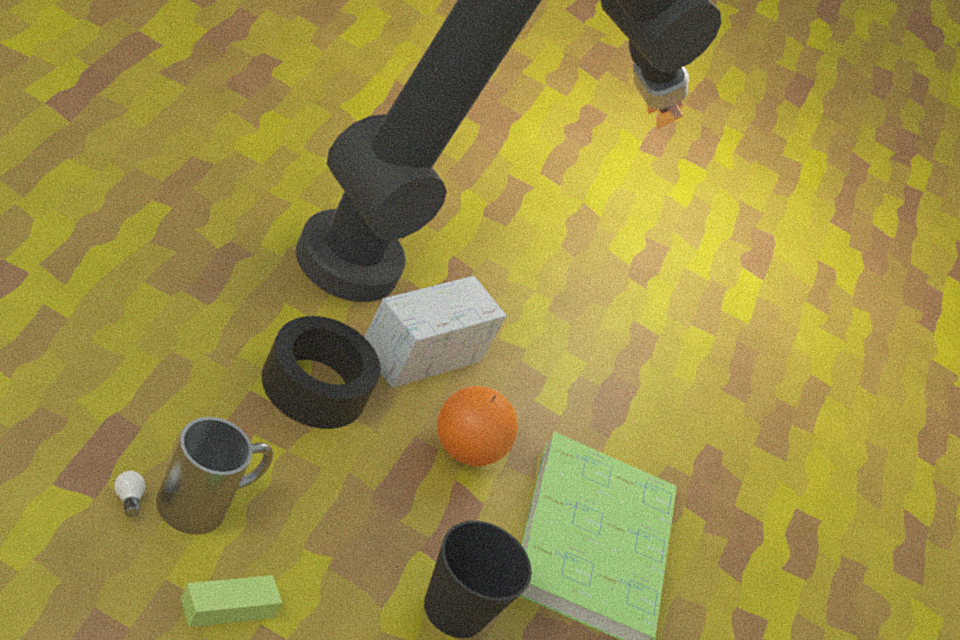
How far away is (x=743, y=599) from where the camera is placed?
1.702 metres

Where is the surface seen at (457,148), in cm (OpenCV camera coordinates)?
(-2.9, -22.3, 207.9)

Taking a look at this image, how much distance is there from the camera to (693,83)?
2.437 metres

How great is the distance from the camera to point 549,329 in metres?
1.893

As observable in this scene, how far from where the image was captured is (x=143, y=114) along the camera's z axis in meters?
1.883

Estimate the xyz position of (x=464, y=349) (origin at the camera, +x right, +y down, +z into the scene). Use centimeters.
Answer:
(-1.7, 3.2, 175.7)

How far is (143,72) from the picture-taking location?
1.938m

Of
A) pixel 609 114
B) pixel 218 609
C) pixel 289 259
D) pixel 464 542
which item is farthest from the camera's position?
pixel 609 114

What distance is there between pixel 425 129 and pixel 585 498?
0.422 meters

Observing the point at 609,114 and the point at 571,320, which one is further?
the point at 609,114

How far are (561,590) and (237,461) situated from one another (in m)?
0.347

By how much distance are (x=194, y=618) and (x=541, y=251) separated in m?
0.758

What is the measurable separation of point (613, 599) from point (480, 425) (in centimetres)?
22.0

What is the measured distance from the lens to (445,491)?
1646 mm

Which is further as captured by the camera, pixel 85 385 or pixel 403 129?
pixel 403 129

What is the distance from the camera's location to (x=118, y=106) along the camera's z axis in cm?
187.5

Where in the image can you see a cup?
(480, 570)

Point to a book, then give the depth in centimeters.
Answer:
[598, 540], 164.8 centimeters

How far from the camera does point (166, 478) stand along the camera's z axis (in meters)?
1.468
